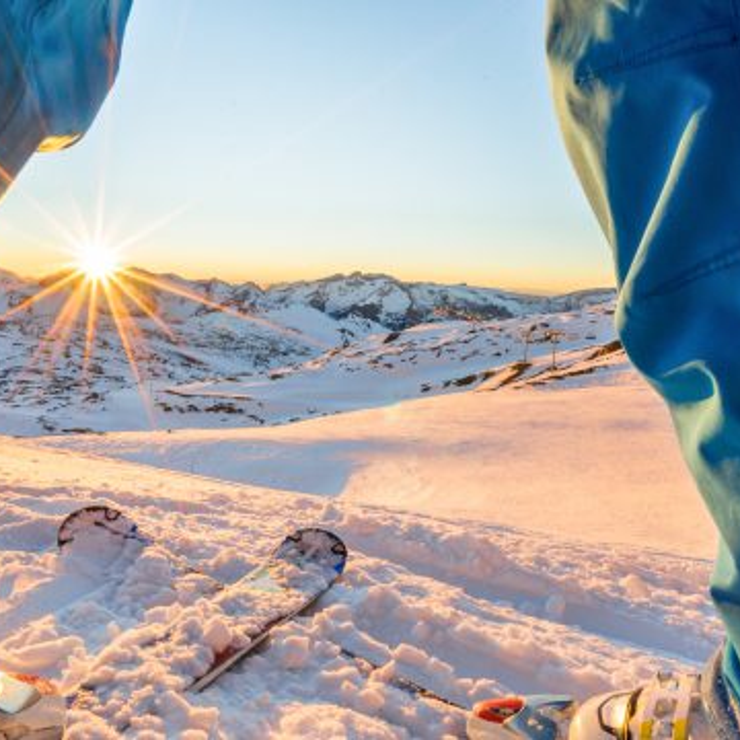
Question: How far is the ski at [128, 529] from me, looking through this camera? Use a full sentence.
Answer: Seen from the camera, the ski at [128, 529] lies at a depth of 112.4 cm.

